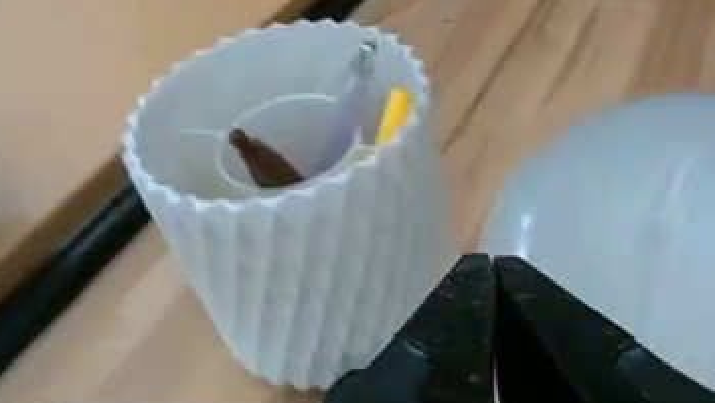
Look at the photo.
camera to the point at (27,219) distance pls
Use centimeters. Maybe 43.7 cm.
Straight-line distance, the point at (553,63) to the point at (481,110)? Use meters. Around 0.069 m, point to point.
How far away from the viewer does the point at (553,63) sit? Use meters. Depth: 0.440 m.
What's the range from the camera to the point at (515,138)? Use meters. 0.396 m.
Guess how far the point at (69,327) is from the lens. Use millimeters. Approximately 360 mm.
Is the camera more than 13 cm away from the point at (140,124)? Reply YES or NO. YES.
